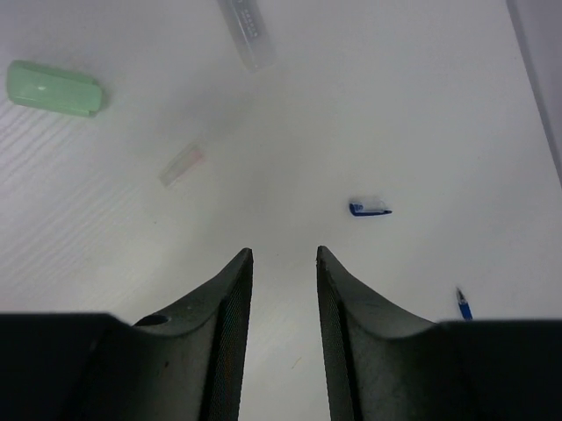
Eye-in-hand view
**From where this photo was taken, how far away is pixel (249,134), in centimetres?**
Roughly 25.8 centimetres.

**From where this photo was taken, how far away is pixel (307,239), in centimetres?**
Roughly 30.3 centimetres.

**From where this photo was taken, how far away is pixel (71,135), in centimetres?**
Roughly 20.9 centimetres.

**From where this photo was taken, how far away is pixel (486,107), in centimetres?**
Roughly 36.4 centimetres.

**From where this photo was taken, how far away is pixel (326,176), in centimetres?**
Roughly 29.6 centimetres.

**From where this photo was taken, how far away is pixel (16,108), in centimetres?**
Roughly 19.5 centimetres.

